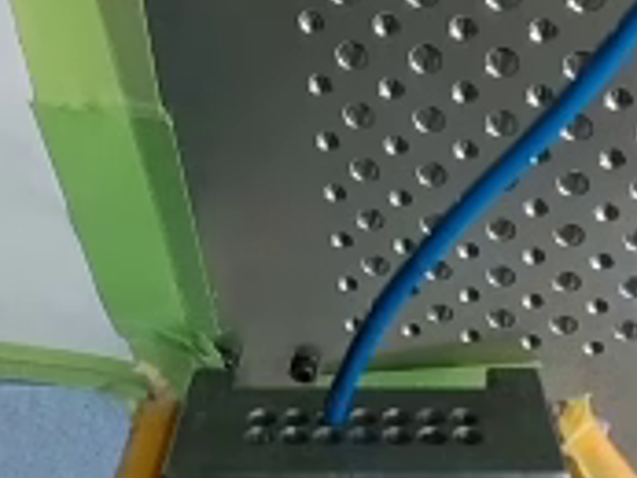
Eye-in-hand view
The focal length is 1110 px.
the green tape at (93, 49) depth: 33.0 centimetres
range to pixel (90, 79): 33.9 centimetres
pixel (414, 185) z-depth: 33.8 centimetres
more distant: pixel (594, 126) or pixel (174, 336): pixel (174, 336)
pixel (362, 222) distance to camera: 35.6 centimetres
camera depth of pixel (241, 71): 32.3 centimetres
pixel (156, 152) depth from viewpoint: 35.5 centimetres
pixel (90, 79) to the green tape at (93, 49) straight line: 1.2 centimetres
